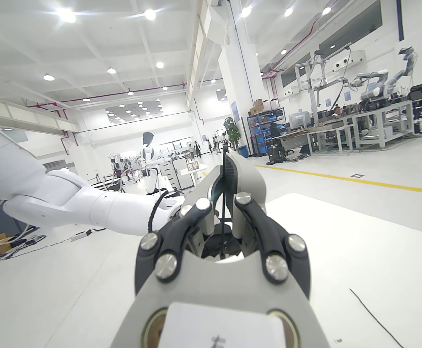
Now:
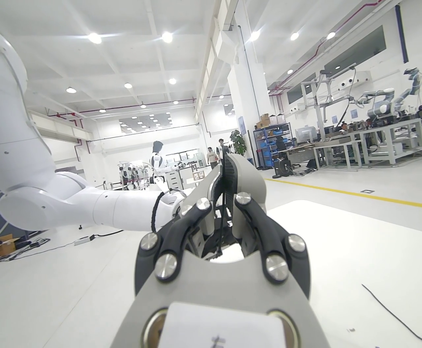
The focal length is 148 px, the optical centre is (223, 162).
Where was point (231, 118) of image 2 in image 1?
[224, 104]
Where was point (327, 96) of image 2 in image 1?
[321, 78]
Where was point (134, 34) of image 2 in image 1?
[111, 11]
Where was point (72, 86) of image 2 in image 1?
[49, 73]
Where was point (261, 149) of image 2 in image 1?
[255, 135]
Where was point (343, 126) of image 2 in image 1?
[336, 110]
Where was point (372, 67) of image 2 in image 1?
[367, 46]
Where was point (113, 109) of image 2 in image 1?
[98, 97]
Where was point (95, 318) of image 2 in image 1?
[98, 310]
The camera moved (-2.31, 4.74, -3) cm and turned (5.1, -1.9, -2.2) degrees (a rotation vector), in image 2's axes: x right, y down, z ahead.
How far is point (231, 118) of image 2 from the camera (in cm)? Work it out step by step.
Same point in image 1: (224, 104)
Lens distortion: small
Without the rotation = (224, 104) rotated by (-5.1, 1.9, 2.2) degrees = (231, 119)
Disparity in y = 119 - 118 = 1 px, too small to triangulate
Depth ~ 686.7 cm
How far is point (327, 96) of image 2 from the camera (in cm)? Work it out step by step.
Same point in image 1: (321, 78)
Lens distortion: small
Without the rotation = (321, 78) rotated by (-5.1, 1.9, 2.2) degrees = (327, 97)
Disparity in y = 97 - 96 = 1 px, too small to triangulate
Depth ~ 390.4 cm
